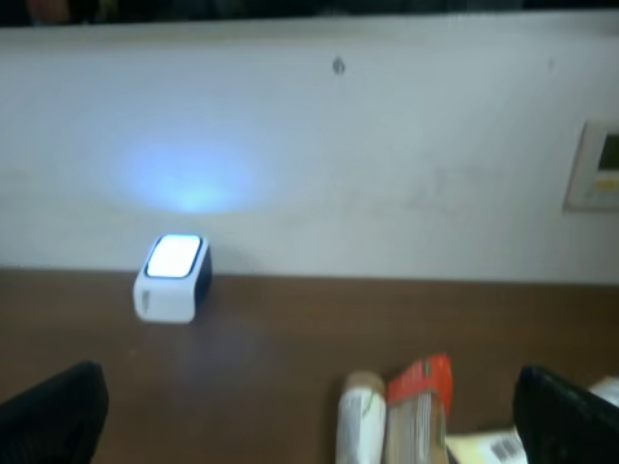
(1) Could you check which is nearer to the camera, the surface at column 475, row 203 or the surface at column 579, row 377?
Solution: the surface at column 579, row 377
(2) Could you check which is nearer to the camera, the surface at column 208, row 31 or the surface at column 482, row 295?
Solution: the surface at column 208, row 31
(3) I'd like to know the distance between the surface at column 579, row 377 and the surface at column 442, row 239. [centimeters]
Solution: 25.9 centimeters
